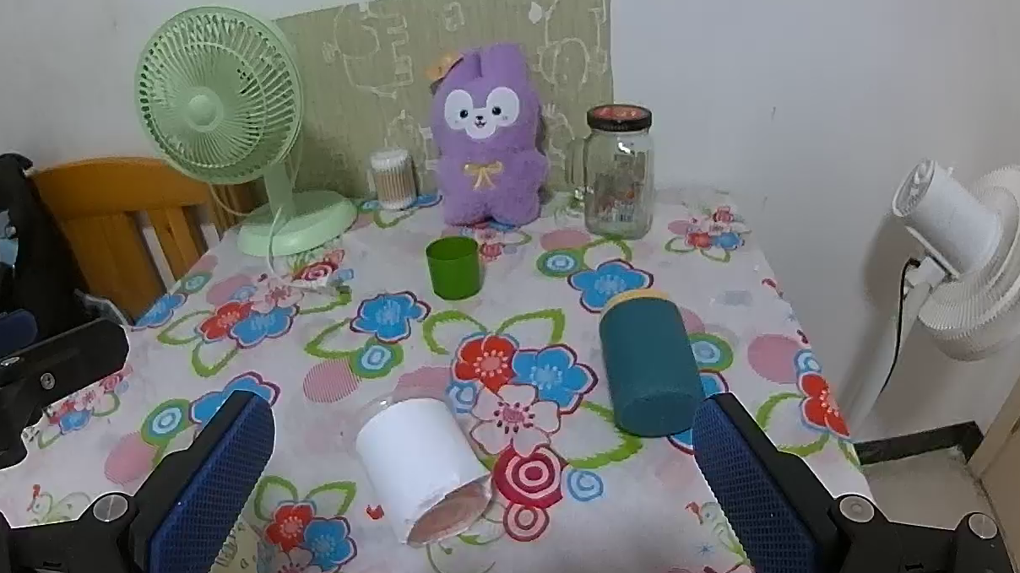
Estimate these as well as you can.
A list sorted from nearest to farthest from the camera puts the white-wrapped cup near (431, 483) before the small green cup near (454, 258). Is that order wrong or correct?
Correct
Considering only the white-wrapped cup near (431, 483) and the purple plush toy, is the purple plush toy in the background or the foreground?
The background
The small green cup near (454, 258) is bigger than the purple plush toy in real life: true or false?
False
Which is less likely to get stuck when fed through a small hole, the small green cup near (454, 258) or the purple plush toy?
The small green cup
